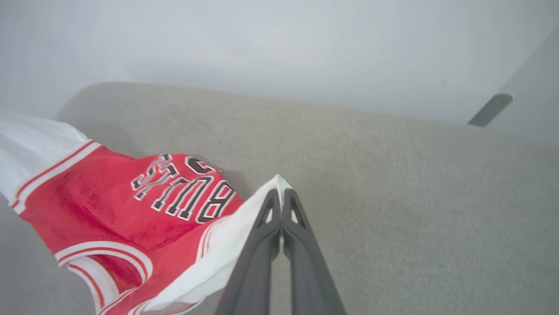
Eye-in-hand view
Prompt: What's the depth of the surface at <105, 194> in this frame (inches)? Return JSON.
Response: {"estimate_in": 10.6}

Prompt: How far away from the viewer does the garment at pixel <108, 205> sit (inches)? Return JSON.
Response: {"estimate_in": 10.3}

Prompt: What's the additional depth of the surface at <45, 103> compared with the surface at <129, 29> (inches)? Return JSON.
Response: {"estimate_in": 10.6}

